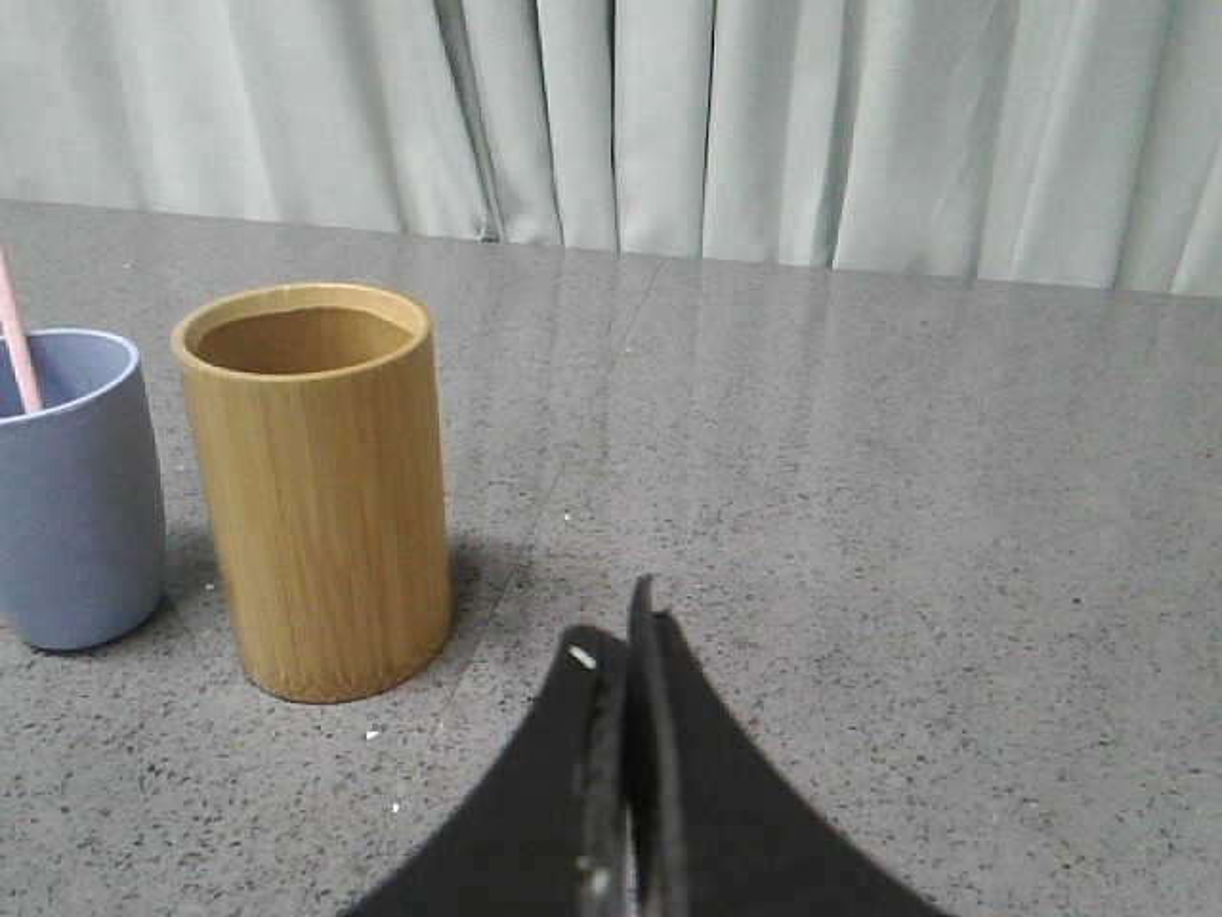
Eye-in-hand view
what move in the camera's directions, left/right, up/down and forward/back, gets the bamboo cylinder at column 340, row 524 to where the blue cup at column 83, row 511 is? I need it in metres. 0.10 metres to the left, 0.00 metres up, 0.03 metres forward.
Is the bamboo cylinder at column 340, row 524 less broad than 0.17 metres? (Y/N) Y.
